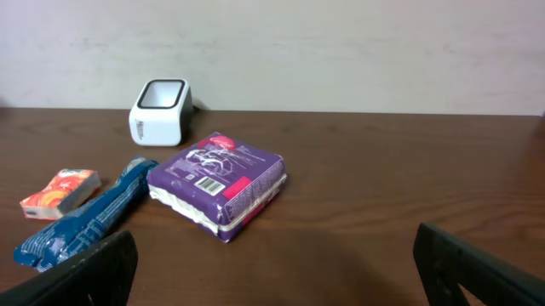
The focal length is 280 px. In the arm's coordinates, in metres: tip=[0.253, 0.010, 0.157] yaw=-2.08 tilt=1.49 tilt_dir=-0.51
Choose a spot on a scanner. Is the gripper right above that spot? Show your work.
Scanner: at (159, 112)
Where the gripper would land: below the image
Offset right in the image ≈ -0.185 m
Offset up in the image ≈ 0.355 m
Image right, in the arm's axes = (cos(yaw), sin(yaw)) = (cos(-2.08), sin(-2.08)) = (-0.487, -0.873)
Image up, in the arm's axes = (-sin(yaw), cos(yaw)) = (0.873, -0.487)
Move = offset right × image right + offset up × image up = -0.185 × (-0.487, -0.873) + 0.355 × (0.873, -0.487) = (0.400, -0.011) m
Target = tip + move = (0.253, 0.010) + (0.400, -0.011) = (0.653, -0.001) m
Length of the move = √(0.400² + (-0.011)²) = 0.400 m
Lined up (within 0.02 m)? 0.400 ≥ 0.02, so no
